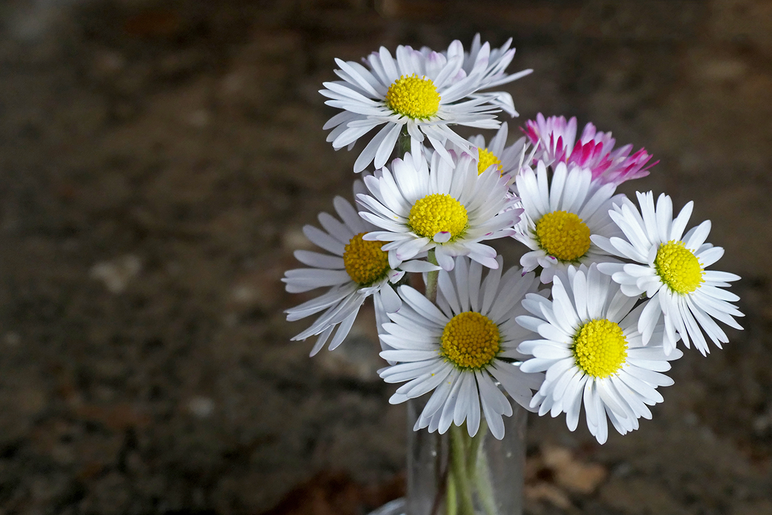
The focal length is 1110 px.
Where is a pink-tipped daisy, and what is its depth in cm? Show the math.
Position in the image: (586, 150)
Endpoints: (525, 128), (648, 173)
Apparent size = sqrt((648 - 525)**2 + (173 - 128)**2) = 131 px
Physical size ~ 1.9 cm
Depth = focal length * physical size / apparent size = 1110 * 1.9 / 131 = 16.1 cm
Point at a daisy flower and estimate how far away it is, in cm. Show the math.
Position in the image: (413, 98)
Endpoints: (324, 126), (529, 70)
Apparent size = sqrt((529 - 324)**2 + (126 - 70)**2) = 213 px
Physical size ~ 3.0 cm
Depth = focal length * physical size / apparent size = 1110 * 3.0 / 213 = 15.6 cm
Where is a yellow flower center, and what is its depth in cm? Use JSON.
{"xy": [470, 340], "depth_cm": 15.6}
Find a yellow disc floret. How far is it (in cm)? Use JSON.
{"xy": [599, 348], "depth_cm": 14.9}
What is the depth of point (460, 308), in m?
0.160
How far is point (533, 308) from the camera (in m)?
0.146
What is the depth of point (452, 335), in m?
0.157
